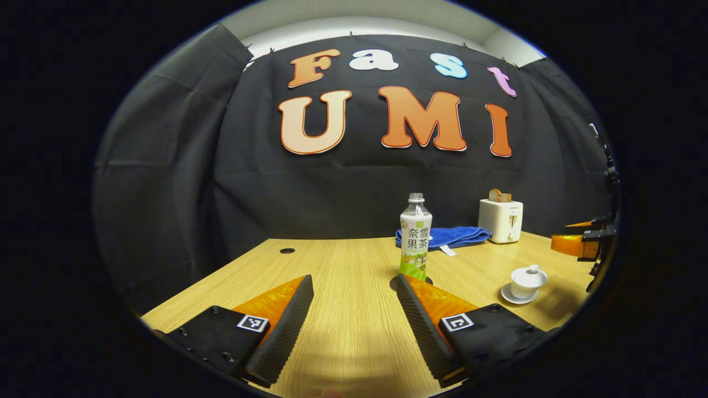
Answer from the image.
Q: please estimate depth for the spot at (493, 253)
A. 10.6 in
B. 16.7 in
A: B
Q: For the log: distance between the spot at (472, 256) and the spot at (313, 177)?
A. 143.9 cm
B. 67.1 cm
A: B
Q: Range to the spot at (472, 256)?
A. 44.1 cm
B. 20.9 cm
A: A
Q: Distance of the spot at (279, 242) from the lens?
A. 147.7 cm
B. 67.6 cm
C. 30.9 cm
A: B
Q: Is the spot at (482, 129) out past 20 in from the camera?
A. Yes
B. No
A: A
